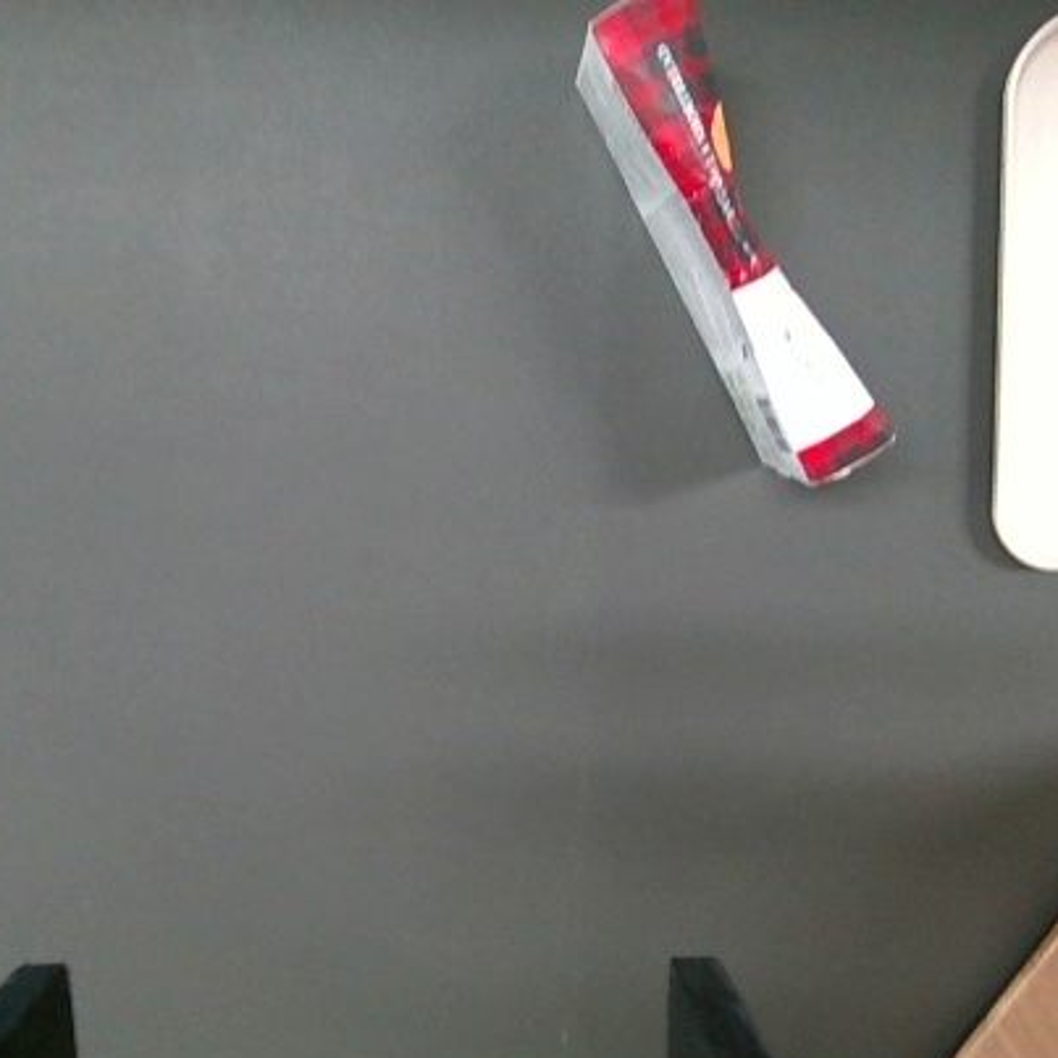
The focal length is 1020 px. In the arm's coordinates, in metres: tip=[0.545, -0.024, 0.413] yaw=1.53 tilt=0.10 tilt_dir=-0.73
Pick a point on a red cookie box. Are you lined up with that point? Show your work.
Red cookie box: at (733, 242)
Where the gripper would land: (456, 561)
Offset right in the picture ≈ 0.117 m
Offset up in the picture ≈ 0.148 m
Picture right, in the arm's axes = (cos(yaw), sin(yaw)) = (cos(1.53), sin(1.53)) = (0.041, 0.999)
Picture up, in the arm's axes = (-sin(yaw), cos(yaw)) = (-0.999, 0.041)
Move = offset right × picture right + offset up × picture up = 0.117 × (0.041, 0.999) + 0.148 × (-0.999, 0.041) = (-0.143, 0.123) m
New position = tip + move = (0.545, -0.024) + (-0.143, 0.123) = (0.402, 0.099) m
Length of the move = √((-0.143)² + 0.123²) = 0.189 m
Lined up (within 0.02 m)? 0.189 ≥ 0.02, so no
